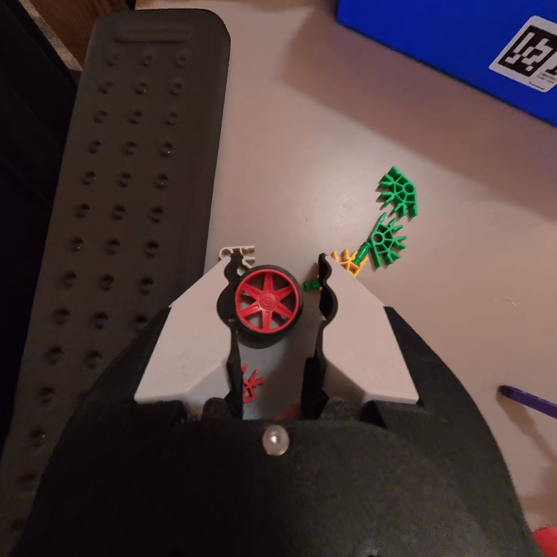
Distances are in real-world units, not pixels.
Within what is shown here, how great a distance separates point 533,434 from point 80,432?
22.8 centimetres

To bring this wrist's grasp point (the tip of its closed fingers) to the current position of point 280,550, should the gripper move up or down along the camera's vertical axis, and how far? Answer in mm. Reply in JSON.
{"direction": "down", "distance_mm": 57}

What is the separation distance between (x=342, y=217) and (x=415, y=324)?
3.38 inches

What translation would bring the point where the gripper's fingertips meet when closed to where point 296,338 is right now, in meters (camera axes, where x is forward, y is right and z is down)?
(0.000, 0.011, 0.054)

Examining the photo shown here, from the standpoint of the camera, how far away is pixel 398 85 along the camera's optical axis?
0.577 ft

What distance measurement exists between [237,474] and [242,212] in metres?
0.148

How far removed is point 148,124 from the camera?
15.2 cm

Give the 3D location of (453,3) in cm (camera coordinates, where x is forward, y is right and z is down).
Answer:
(14.0, 10.5, -16.5)

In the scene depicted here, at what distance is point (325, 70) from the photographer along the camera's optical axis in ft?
0.585

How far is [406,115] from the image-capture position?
17.3 cm

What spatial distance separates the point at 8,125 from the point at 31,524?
7.80 inches

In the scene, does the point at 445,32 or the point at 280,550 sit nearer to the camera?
the point at 280,550

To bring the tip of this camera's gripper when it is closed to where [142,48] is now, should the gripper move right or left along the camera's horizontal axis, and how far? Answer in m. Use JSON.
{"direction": "left", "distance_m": 0.093}

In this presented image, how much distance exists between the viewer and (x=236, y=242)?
0.531 feet

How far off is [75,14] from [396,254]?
1.953ft

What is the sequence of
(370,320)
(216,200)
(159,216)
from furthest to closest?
(216,200)
(159,216)
(370,320)

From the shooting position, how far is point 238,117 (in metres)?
0.174

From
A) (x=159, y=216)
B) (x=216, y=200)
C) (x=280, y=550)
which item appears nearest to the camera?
(x=280, y=550)

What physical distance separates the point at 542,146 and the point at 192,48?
0.256 meters

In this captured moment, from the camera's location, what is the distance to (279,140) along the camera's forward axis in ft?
0.562

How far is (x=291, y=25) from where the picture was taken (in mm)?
184

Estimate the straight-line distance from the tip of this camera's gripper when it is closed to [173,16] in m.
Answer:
0.185

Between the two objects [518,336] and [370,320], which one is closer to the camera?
[370,320]

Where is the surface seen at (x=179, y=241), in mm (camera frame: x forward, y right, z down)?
(141, -60, -22)

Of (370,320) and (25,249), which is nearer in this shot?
(370,320)

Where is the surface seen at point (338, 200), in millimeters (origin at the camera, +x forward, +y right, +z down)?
(165, 42, -55)

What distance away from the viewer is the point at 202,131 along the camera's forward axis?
0.154m
